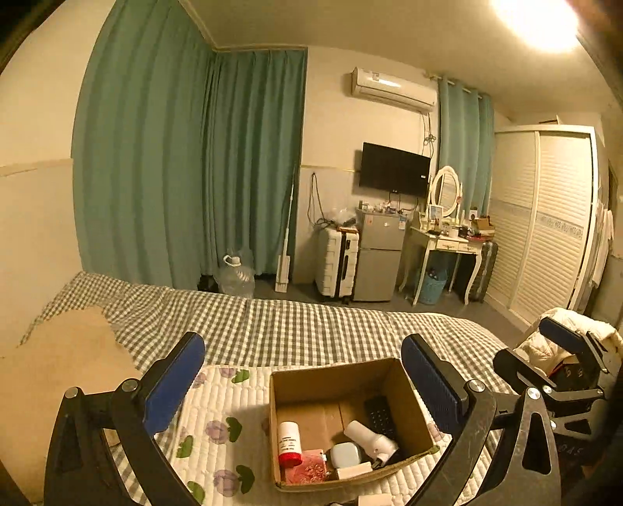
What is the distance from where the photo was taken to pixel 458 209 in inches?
84.62

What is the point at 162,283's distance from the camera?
56.47 inches

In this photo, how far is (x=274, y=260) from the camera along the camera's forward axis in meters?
2.445

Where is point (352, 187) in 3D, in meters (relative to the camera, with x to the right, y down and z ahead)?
(0.483, -0.764, 2.177)

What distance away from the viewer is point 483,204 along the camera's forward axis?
2178mm

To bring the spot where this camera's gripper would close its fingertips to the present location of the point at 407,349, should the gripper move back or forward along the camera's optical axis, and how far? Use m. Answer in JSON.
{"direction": "back", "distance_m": 0.028}

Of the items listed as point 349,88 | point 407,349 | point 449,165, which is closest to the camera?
point 407,349

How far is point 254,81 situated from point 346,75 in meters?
0.911

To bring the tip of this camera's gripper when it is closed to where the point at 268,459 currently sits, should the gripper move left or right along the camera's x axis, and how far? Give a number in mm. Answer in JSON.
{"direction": "left", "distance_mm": 53}

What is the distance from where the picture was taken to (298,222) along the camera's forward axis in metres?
2.302

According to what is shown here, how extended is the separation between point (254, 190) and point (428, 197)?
5.744 ft

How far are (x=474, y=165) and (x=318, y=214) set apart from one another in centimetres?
189.7

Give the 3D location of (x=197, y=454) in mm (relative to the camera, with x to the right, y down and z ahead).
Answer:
(-167, 301, 268)

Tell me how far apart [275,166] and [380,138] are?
1070mm

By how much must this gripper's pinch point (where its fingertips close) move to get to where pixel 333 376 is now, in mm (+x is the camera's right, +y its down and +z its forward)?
(54, 150, 244)

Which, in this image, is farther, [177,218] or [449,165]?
[449,165]

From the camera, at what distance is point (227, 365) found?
1.538 ft

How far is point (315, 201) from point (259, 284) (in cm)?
98.9

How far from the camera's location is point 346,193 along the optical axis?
86.52 inches

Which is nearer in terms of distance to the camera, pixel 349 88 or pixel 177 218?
pixel 177 218

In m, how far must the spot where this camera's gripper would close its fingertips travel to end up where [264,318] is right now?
0.509

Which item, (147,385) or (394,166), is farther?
(394,166)

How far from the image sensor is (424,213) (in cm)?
215.6

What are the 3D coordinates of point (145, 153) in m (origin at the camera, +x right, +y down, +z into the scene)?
(-0.904, -0.658, 1.058)

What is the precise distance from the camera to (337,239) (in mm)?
1912

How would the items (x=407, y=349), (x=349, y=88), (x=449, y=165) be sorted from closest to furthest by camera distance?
1. (x=407, y=349)
2. (x=349, y=88)
3. (x=449, y=165)

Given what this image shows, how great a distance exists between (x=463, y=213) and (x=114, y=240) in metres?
3.027
